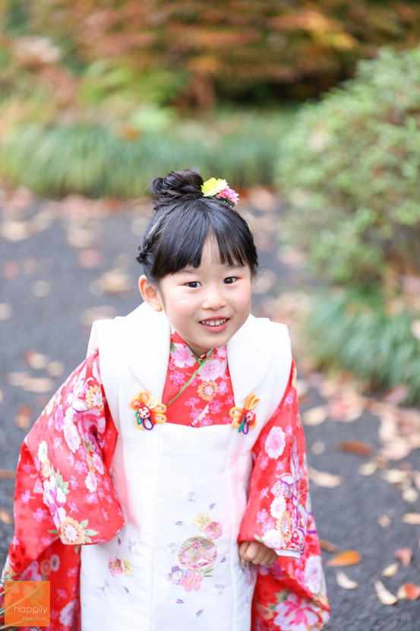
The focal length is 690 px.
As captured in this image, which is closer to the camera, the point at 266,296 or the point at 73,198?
the point at 266,296

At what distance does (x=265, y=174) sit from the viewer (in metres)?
7.57

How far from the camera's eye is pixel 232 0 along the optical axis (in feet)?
26.9

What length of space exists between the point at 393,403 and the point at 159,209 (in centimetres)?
251

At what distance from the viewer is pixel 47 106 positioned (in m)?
7.62

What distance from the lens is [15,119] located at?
7.37 meters

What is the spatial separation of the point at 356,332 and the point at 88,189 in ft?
12.0

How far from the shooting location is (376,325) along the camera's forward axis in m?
4.09

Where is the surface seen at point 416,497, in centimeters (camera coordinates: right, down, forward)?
(97, 86, 324)

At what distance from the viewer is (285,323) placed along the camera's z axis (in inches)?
186

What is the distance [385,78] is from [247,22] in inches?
192

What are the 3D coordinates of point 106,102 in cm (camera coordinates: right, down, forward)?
(-123, -253, 815)

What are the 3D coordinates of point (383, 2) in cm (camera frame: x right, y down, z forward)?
(225, -405, 889)

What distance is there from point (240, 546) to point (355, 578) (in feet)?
3.45

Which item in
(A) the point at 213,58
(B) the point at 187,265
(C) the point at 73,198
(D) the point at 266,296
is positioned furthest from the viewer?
(A) the point at 213,58

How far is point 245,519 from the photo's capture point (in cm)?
190

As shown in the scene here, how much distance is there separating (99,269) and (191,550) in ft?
13.0

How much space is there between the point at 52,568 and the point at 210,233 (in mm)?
1111

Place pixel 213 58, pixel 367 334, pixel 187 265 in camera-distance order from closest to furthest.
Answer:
pixel 187 265, pixel 367 334, pixel 213 58

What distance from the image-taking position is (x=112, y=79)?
334 inches

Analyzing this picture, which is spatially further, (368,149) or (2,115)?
(2,115)

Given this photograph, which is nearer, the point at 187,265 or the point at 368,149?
the point at 187,265

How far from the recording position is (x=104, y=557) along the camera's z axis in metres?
1.92
